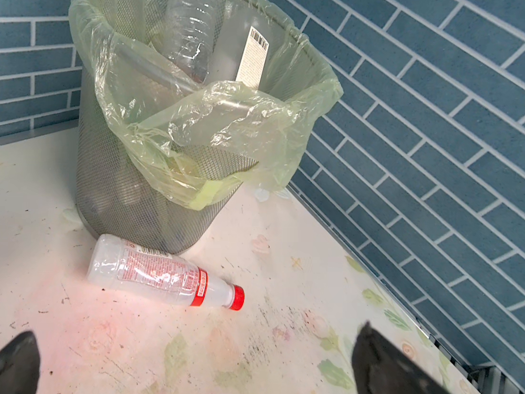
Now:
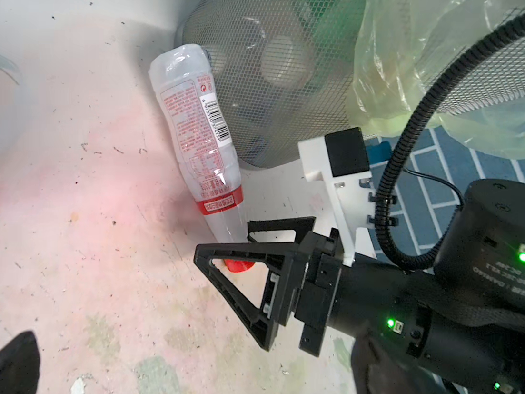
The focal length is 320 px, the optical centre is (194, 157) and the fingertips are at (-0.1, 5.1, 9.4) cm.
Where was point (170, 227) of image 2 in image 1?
[105, 348]
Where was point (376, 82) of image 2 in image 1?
[177, 177]
